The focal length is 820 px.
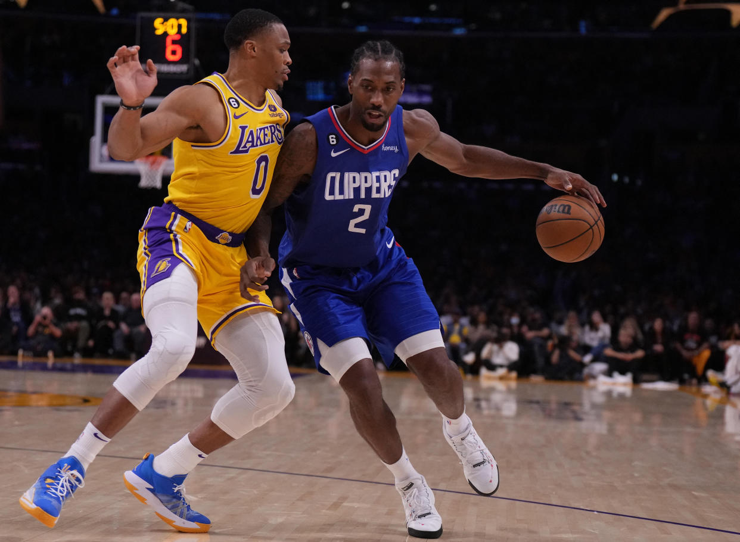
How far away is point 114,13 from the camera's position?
2109cm

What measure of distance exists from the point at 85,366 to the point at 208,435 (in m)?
9.75

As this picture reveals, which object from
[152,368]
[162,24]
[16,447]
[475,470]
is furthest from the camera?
[162,24]

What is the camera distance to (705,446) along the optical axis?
670cm

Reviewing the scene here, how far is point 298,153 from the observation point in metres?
3.79

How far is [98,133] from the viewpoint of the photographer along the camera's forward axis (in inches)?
479

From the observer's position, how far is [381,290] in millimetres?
3980

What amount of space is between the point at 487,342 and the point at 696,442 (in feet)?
22.4

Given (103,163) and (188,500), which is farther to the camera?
(103,163)

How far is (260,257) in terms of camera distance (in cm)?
354

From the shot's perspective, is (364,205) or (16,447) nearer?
(364,205)

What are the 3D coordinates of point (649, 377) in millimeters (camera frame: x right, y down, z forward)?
(4876, 1868, 14297)

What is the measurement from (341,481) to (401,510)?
73cm

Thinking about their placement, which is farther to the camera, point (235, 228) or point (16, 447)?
point (16, 447)

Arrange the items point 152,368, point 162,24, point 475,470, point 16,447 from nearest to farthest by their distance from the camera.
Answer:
1. point 152,368
2. point 475,470
3. point 16,447
4. point 162,24

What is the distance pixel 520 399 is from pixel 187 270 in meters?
7.36

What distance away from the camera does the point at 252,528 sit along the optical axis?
140 inches

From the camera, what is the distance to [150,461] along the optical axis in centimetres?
369

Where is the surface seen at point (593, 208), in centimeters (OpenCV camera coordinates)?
(117, -33, 427)

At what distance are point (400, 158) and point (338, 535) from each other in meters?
1.77

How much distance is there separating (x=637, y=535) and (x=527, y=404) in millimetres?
6115

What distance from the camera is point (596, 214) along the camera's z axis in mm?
4281

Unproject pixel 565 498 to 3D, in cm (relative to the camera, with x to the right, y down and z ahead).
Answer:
(105, 123, 442)
